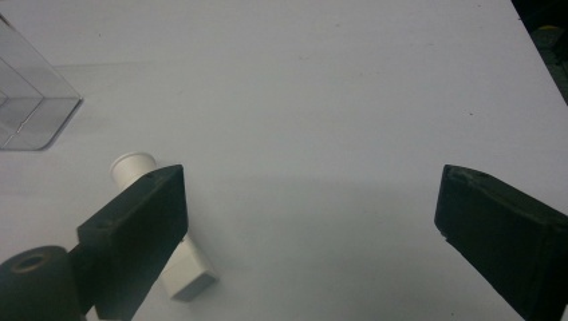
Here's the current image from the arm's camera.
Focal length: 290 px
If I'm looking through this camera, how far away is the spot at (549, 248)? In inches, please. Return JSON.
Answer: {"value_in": 2.4}
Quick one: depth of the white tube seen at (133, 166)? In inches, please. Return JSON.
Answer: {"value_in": 6.5}
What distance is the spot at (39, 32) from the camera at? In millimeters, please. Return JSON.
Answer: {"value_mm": 342}
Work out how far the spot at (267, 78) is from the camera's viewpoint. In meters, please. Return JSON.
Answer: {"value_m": 0.230}
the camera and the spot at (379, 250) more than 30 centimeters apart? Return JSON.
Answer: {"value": false}
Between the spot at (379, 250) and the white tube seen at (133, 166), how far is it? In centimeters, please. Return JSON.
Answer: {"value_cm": 14.1}
